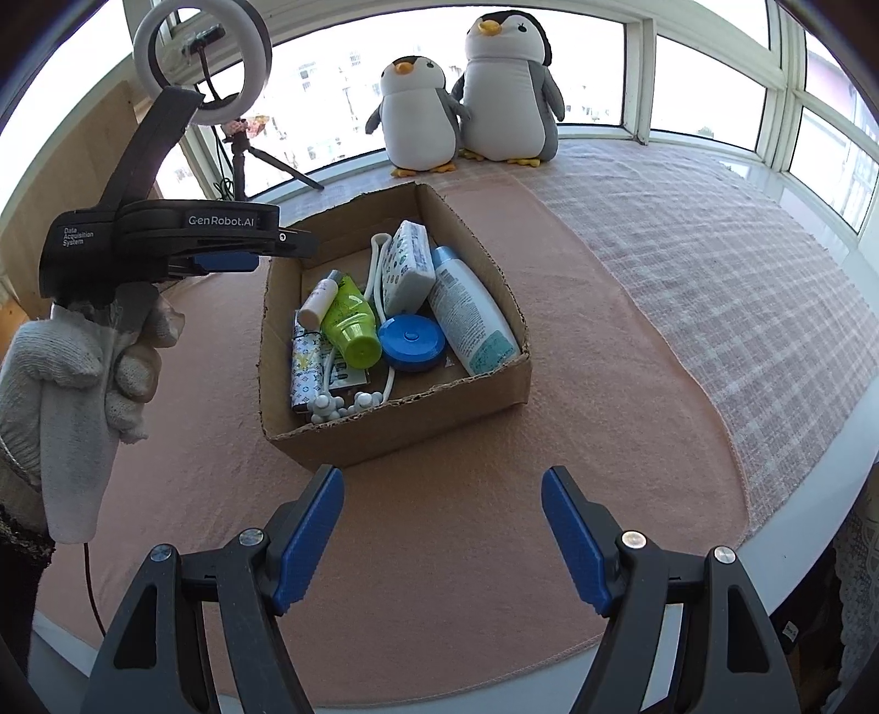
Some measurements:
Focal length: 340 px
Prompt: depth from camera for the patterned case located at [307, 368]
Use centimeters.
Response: 22.9 centimeters

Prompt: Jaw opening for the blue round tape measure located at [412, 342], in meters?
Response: 0.047 meters

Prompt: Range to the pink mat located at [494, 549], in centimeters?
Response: 18.1 centimeters

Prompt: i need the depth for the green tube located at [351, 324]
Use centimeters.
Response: 22.7 centimeters

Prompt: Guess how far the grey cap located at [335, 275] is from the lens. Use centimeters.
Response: 28.3 centimeters

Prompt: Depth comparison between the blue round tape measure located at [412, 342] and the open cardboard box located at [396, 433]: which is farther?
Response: the blue round tape measure

